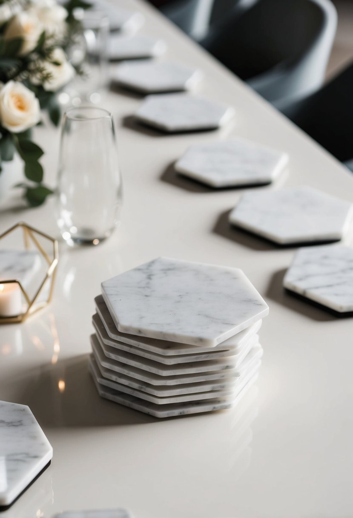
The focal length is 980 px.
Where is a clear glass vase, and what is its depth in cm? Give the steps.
Location: (88, 177)
Edges: (87, 243), (88, 107)
Size in pixels = sqrt((88 - 87)**2 + (243 - 107)**2) = 136 px
True size ~ 11.8 cm
Distance from the camera = focal length * true size / size in pixels = 980 * 11.8 / 136 = 85.0 cm
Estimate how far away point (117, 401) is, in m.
0.696
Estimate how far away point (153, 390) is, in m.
0.671
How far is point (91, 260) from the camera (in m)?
0.858
